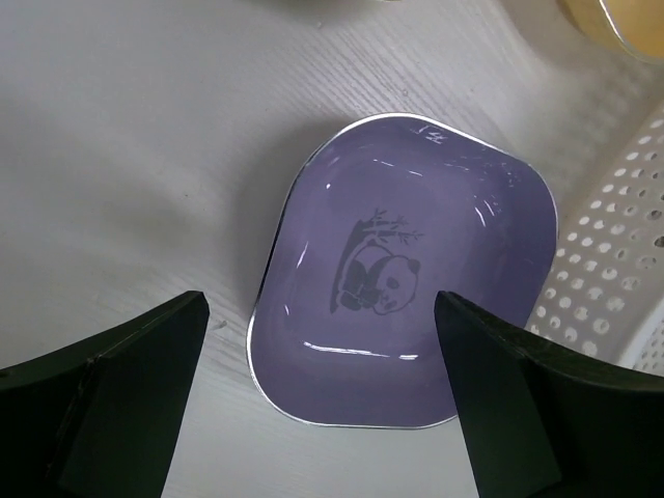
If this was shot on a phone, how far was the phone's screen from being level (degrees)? 25°
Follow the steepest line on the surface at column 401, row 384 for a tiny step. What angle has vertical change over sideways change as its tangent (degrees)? 58°
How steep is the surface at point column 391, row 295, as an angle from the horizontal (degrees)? 1°
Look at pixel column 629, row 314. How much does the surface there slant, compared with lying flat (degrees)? 74°
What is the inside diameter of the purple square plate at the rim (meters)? 0.146 m
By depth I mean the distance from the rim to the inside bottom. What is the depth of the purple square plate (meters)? 0.030 m
